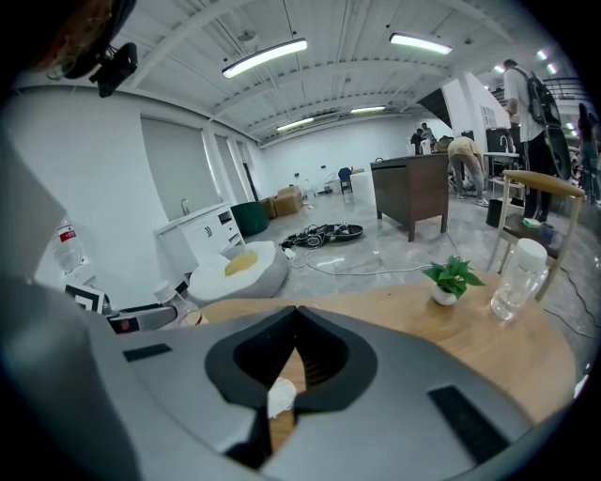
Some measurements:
Input: Quick sanity check: the point at <169, 258> more than 0.79 m out from the camera?
Output: Yes
Input: How far into the scene is the point at <416, 167>, counting from the camera?
Output: The camera is 0.87 m from the point at <416, 167>.
Input: Report the depth value at the point at <362, 151>.
Output: 4.65 m from the camera.
Input: Tell me how far into the scene the point at <353, 183> sits, measured from the camera.
Output: That's 3.43 m.
